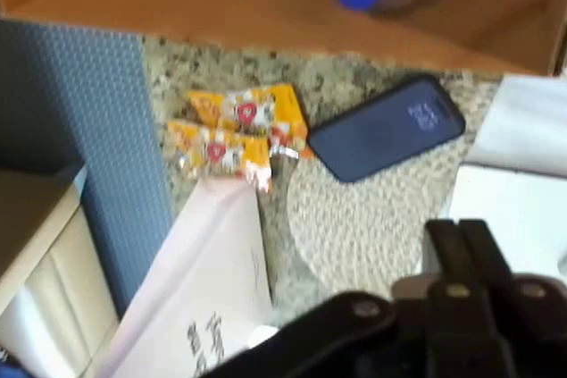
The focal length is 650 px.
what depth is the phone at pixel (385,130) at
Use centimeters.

62.8 centimeters

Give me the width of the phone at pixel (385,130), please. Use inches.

2.9 inches

